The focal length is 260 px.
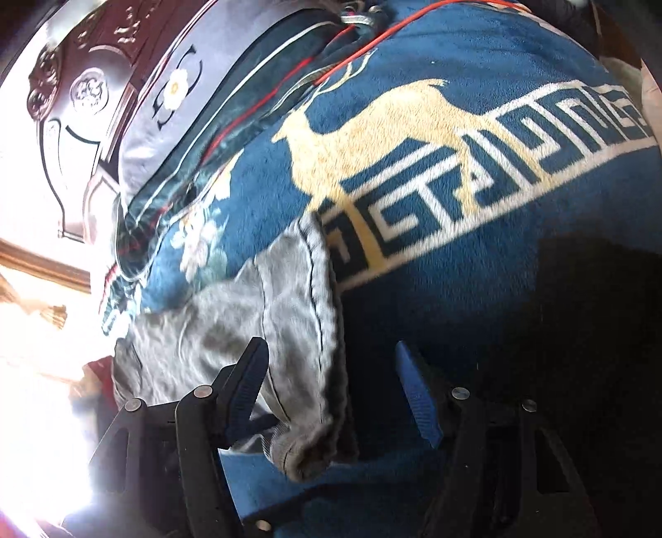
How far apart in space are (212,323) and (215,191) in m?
0.202

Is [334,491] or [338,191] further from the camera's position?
[338,191]

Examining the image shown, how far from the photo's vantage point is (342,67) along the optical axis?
0.672 feet

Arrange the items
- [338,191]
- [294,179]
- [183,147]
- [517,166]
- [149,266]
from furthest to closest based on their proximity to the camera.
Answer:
1. [149,266]
2. [183,147]
3. [294,179]
4. [338,191]
5. [517,166]

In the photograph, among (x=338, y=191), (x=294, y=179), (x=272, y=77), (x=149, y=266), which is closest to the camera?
(x=338, y=191)

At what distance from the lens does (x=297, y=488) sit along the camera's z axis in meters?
0.139

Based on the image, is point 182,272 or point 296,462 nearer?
point 296,462

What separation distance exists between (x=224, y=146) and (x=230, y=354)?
0.297 m

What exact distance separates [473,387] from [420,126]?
156 mm

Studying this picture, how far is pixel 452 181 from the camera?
123 mm

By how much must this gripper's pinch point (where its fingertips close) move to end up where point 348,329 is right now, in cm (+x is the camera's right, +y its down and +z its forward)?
(1.1, -0.5, 2.1)

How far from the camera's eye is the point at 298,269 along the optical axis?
167mm

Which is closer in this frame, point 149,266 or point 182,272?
point 182,272

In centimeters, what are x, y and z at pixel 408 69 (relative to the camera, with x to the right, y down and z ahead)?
(6.5, -17.0, 15.0)

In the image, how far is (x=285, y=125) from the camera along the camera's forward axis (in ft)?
0.810

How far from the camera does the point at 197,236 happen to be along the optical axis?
34.8 centimetres

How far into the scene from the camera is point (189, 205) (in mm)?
380

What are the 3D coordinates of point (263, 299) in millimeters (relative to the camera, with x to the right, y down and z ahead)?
(-49, 17, 185)

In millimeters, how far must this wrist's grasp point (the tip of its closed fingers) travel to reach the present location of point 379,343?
28

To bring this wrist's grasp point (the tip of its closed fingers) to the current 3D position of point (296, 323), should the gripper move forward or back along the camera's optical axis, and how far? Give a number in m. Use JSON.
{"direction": "forward", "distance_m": 0.026}

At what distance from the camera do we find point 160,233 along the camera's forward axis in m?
0.440

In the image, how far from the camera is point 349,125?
0.181 m

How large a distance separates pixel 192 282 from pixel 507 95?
0.395 metres

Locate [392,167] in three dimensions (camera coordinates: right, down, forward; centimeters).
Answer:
(4.1, -7.0, 15.0)

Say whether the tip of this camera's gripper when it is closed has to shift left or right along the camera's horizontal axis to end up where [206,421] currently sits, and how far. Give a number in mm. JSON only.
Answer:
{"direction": "left", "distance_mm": 37}

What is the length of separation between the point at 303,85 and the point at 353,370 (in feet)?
0.965

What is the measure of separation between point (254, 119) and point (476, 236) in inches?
12.17
